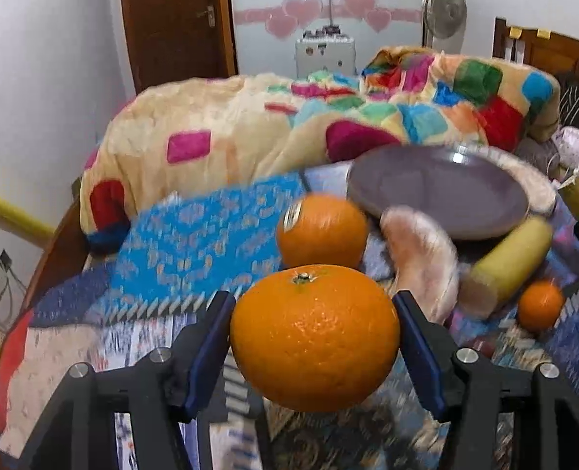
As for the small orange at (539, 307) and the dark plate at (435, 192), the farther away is the dark plate.
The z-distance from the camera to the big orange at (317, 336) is 3.3in.
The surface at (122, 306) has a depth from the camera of 8.6in.
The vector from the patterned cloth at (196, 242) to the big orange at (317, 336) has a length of 8.4in.
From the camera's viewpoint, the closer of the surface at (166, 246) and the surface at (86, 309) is the surface at (166, 246).
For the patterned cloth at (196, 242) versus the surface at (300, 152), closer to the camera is the patterned cloth at (196, 242).
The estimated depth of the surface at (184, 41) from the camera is 80.6in.
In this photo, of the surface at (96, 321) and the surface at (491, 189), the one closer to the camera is the surface at (491, 189).
